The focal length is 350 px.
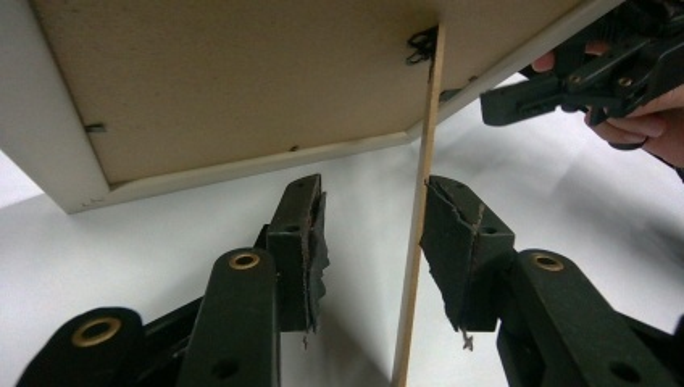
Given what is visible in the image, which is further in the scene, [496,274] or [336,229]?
[336,229]

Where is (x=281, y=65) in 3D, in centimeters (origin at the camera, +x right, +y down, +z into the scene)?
(-2.2, -4.8, 12.9)

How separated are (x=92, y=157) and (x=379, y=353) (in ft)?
0.537

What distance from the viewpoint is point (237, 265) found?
0.070m

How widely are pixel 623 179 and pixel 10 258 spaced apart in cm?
50.8

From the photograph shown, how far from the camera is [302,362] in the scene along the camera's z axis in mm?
174

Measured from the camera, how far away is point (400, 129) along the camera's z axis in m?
0.273

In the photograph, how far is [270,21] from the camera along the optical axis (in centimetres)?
10.5

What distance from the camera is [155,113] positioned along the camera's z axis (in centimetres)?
13.1

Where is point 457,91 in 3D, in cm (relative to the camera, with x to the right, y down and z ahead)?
(7.3, -6.5, 22.1)

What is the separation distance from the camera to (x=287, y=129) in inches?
7.55

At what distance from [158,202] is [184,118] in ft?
0.285

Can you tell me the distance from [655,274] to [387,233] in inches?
9.36

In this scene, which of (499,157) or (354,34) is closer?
(354,34)

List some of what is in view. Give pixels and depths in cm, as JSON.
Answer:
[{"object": "dark hinge clip", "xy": [423, 44], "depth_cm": 15.0}]

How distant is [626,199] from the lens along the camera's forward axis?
351mm

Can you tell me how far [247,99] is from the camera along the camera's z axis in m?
0.145

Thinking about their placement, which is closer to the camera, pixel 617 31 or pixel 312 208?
pixel 312 208
